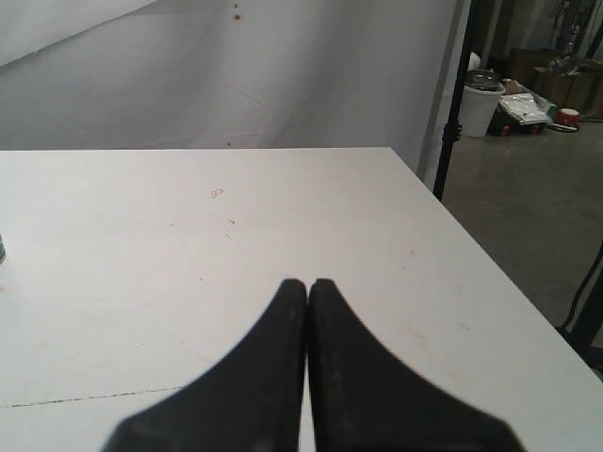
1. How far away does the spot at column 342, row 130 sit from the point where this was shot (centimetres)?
Depth: 101.2 cm.
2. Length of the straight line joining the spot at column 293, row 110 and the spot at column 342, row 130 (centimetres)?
roughly 12.1 cm
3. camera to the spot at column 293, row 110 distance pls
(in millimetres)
It's roughly 966 mm from the lens.
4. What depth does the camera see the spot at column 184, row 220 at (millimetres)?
504 mm, roughly.
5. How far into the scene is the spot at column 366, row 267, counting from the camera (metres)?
The camera is 0.454 m from the spot at column 366, row 267.
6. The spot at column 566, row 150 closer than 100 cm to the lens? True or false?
false
